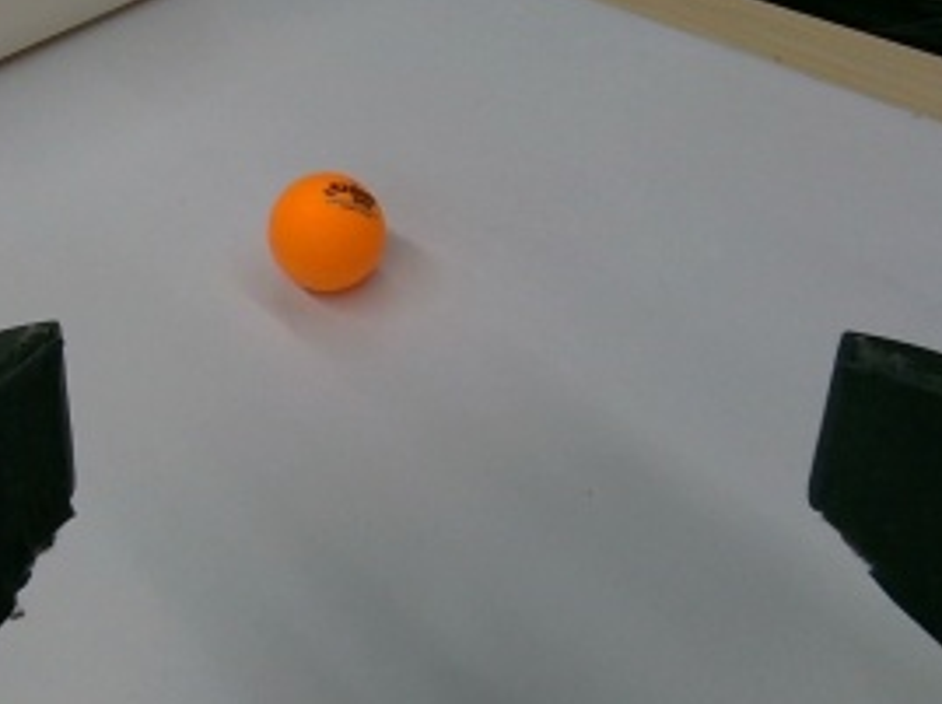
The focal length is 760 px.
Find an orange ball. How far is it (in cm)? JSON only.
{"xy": [323, 232], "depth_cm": 24.3}
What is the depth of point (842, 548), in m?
0.199
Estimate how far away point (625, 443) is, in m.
0.223
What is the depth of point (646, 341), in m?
0.247
